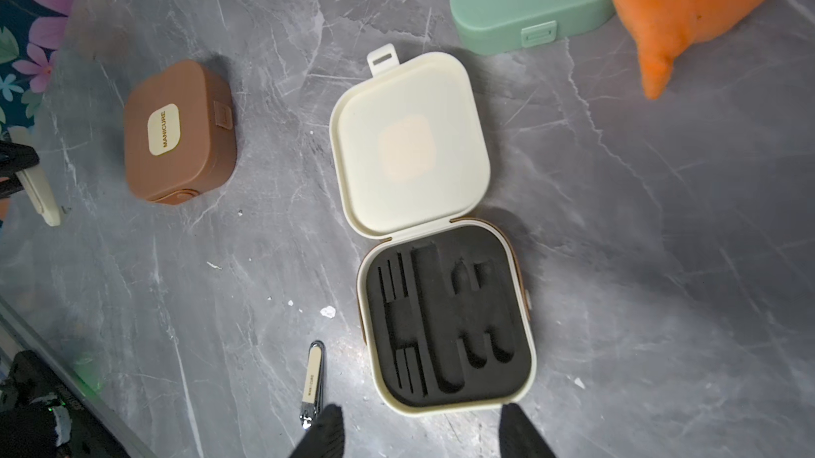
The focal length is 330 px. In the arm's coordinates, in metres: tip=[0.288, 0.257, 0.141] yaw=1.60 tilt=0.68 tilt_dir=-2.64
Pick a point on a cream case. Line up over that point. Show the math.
Cream case: at (446, 313)
Where the gripper would land: (471, 348)
Offset right in the picture ≈ -0.015 m
Offset up in the picture ≈ 0.020 m
Picture right, in the arm's axes = (cos(yaw), sin(yaw)) = (cos(1.60), sin(1.60)) = (-0.029, 1.000)
Picture up, in the arm's axes = (-sin(yaw), cos(yaw)) = (-1.000, -0.029)
Move = offset right × picture right + offset up × picture up = -0.015 × (-0.029, 1.000) + 0.020 × (-1.000, -0.029) = (-0.020, -0.016) m
Goal = tip + move = (0.288, 0.257) + (-0.020, -0.016) = (0.268, 0.241) m
Length of the move = √((-0.020)² + (-0.016)²) = 0.026 m
Already lined up (within 0.02 m)? 0.026 ≥ 0.02, so no
